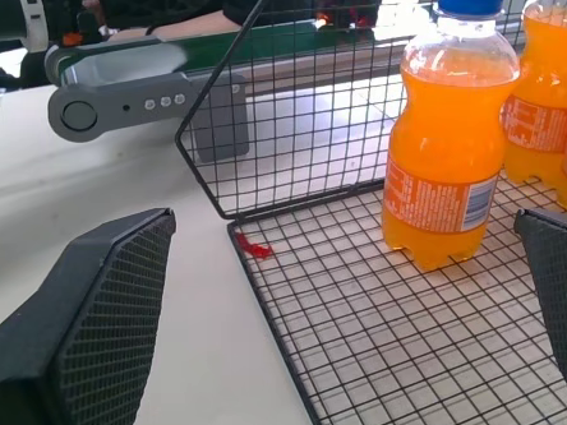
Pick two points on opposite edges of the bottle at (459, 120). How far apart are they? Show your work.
Actual size ≈ 4.9 cm
Endpoints: (404, 111), (500, 128)
Apparent size = √((500 − 404)² + (128 − 111)²) = 97 px
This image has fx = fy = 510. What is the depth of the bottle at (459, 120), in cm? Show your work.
Depth = focal length × actual size ÷ apparent size = 510 × 4.9 ÷ 97 = 25.8 cm
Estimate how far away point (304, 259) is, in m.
0.314
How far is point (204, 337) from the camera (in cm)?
26.3
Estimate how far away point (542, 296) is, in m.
0.093
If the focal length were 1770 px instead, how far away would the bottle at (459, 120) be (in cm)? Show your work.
Depth = focal length × actual size ÷ apparent size = 1770 × 4.9 ÷ 97 = 89.4 cm
